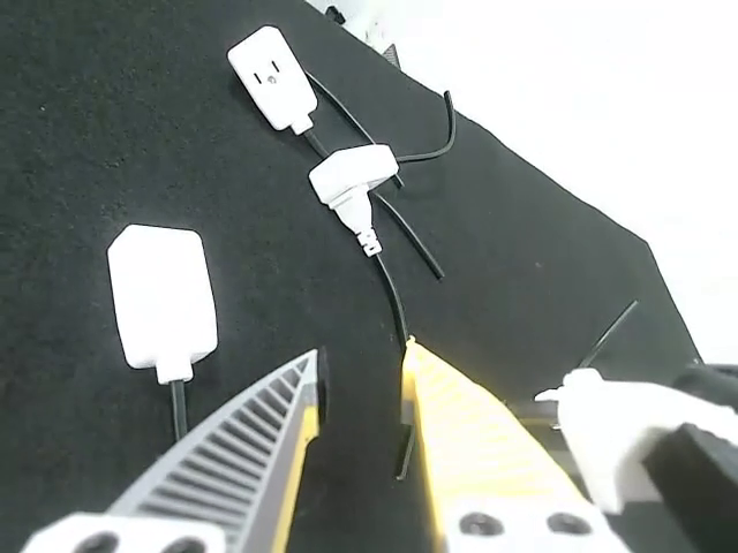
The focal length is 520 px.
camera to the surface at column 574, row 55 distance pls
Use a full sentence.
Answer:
The range from the camera to the surface at column 574, row 55 is 35.3 in.
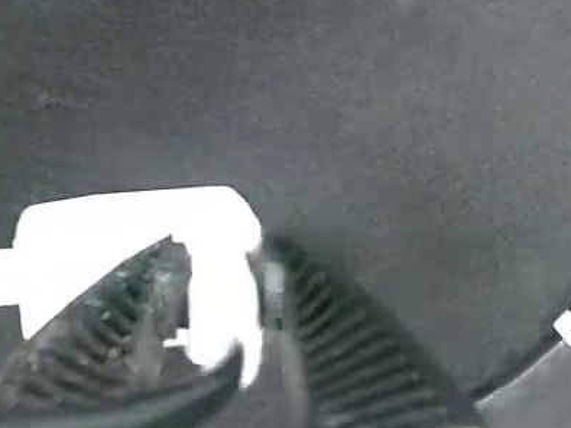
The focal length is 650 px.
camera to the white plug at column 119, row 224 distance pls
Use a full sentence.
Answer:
The range from the camera to the white plug at column 119, row 224 is 5.4 in.
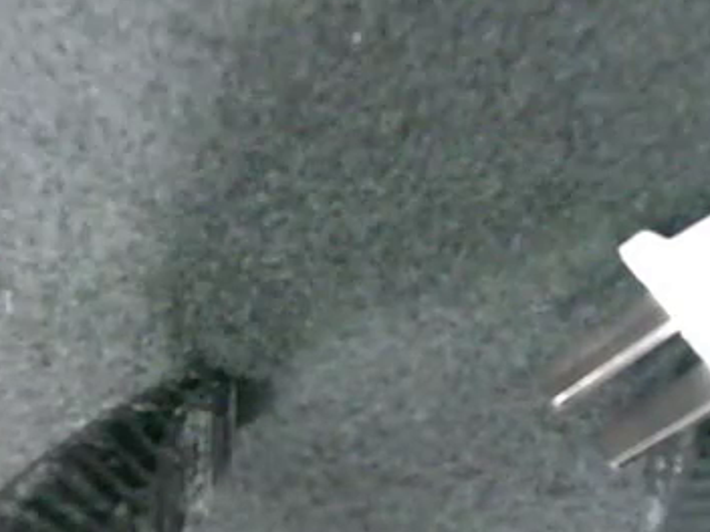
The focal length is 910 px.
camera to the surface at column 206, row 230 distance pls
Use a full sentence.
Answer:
The range from the camera to the surface at column 206, row 230 is 4.0 in.
